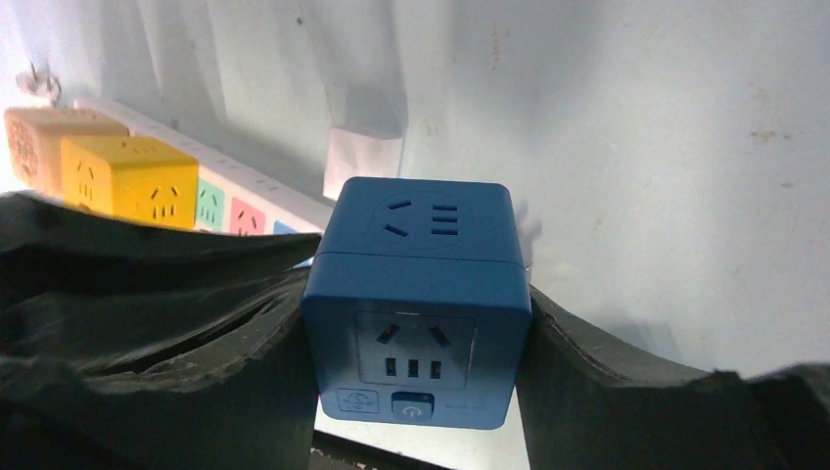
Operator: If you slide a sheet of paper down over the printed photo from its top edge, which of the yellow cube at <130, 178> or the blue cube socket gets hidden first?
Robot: the yellow cube
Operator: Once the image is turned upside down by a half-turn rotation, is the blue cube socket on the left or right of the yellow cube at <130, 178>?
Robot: left
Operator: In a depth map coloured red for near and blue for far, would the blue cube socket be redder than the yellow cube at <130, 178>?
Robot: yes
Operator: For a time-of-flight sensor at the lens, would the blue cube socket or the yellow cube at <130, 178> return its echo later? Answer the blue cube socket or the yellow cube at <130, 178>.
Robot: the yellow cube
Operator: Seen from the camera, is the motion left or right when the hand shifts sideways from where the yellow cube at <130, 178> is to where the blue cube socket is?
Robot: right
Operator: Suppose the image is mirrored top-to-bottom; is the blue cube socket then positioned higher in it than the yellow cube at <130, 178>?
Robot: yes
